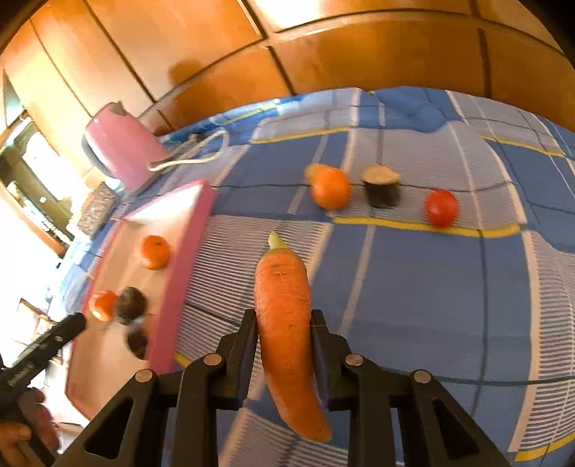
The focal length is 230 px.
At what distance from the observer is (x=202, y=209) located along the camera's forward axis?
250 mm

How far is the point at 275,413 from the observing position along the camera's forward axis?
0.104 meters

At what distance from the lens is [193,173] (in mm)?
378

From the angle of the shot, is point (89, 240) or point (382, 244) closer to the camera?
point (382, 244)

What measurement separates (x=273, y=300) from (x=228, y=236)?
5.37 inches

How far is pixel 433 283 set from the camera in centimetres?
12.6

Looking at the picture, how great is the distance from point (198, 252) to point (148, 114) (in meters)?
0.589

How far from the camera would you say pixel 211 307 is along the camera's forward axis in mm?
174

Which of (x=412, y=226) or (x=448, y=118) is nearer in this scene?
(x=412, y=226)

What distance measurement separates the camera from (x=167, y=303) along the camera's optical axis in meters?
0.163

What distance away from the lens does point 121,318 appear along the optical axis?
177 mm

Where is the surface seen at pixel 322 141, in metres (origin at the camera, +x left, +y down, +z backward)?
(-0.045, -0.122, -0.283)

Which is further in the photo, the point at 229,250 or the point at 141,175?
the point at 141,175

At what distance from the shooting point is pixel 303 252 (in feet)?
0.595

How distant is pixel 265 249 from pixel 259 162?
157mm

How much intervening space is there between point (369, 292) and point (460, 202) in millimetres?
116

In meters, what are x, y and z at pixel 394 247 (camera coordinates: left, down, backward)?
(-0.078, 0.009, -0.155)
